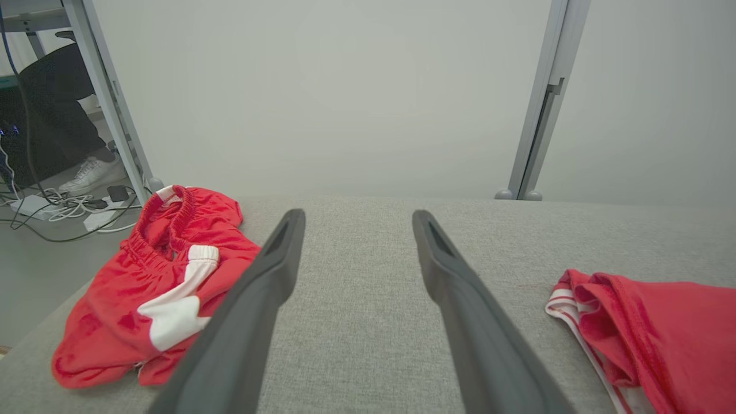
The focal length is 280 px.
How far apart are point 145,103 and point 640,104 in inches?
45.53

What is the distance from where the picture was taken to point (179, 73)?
0.653 metres

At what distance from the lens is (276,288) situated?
0.076m

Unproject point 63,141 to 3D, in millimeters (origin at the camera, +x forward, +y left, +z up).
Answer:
(1191, 1361, 274)

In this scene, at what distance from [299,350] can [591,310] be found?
8.45 inches

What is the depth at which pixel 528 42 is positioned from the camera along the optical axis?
541 mm

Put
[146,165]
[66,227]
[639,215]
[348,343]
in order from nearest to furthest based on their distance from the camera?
[348,343], [639,215], [146,165], [66,227]

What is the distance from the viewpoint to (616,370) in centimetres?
17.0

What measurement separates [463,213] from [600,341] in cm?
21.4

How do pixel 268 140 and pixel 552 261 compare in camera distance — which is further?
pixel 268 140

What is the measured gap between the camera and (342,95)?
2.085 feet

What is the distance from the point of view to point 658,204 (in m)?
0.668

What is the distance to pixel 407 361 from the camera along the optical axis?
198 millimetres

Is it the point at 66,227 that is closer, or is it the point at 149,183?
the point at 149,183

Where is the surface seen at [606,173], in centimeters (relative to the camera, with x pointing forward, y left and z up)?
(64.9, -57.0, 6.7)

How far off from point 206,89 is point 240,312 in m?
0.758

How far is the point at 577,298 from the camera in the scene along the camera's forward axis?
20.9cm
